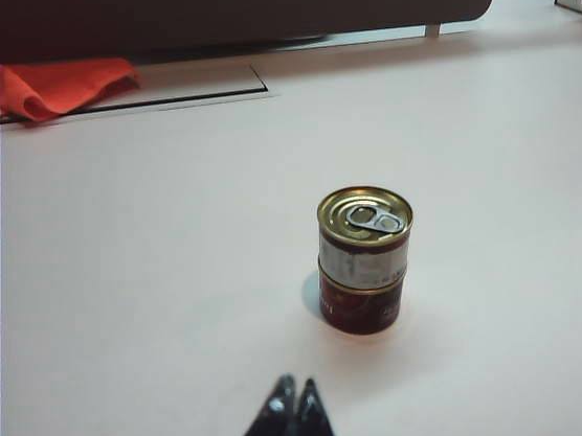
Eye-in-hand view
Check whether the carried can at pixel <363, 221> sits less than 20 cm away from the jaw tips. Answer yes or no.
Yes.

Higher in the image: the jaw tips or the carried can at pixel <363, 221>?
The carried can at pixel <363, 221>.

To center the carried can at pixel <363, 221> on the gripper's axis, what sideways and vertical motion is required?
Right by 1.9 cm, then down by 5.4 cm.

